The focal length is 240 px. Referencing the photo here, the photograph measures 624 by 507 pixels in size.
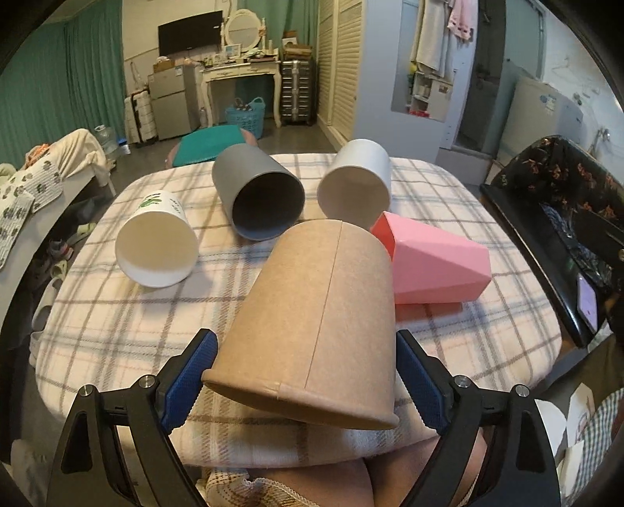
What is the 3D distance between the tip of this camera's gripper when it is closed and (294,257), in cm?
4.7

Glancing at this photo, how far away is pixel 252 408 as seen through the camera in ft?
0.417

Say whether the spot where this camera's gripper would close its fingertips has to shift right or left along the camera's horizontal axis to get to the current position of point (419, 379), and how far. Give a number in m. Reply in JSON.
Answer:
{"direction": "right", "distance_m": 0.046}

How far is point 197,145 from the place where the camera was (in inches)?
21.22

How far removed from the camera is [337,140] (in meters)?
1.558

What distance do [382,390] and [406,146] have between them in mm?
1537

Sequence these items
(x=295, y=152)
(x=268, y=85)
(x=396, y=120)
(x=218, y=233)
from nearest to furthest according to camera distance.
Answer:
(x=218, y=233)
(x=396, y=120)
(x=295, y=152)
(x=268, y=85)

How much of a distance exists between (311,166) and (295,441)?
33.7cm

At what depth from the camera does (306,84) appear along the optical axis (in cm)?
177.5

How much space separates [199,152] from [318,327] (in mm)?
578

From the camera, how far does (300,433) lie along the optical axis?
0.118 metres

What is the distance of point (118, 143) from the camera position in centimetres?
196.6

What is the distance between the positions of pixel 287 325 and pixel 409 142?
1536 mm

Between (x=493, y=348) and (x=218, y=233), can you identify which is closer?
(x=493, y=348)

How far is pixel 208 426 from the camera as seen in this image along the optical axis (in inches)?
4.60

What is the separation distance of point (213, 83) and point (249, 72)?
1.563 ft

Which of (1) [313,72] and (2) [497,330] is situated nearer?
(2) [497,330]

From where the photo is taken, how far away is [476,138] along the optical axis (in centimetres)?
172.7

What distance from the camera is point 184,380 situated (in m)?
0.074

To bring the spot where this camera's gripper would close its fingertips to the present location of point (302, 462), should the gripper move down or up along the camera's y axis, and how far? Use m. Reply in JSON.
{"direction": "down", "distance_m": 0.080}

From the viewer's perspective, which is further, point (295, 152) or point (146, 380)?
point (295, 152)

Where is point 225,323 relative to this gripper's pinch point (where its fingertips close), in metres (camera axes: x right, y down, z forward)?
(-0.057, 0.007, 0.037)

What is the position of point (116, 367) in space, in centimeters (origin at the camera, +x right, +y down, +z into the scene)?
(-14.6, 7.8, 13.3)

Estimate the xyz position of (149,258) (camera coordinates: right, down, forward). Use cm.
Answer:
(-12.6, -0.7, 16.8)

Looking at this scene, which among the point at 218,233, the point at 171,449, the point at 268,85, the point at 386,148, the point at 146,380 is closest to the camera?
the point at 171,449

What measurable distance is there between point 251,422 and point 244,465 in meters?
0.031

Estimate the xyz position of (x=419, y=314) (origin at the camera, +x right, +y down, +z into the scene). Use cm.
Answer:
(9.3, 3.8, 17.4)
